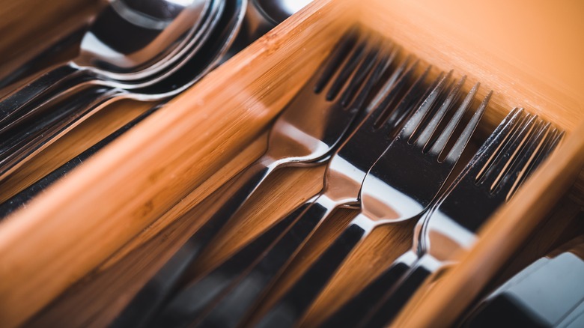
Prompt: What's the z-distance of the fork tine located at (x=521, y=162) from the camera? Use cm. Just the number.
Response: 27.8

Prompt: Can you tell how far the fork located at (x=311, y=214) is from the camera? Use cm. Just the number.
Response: 27.1

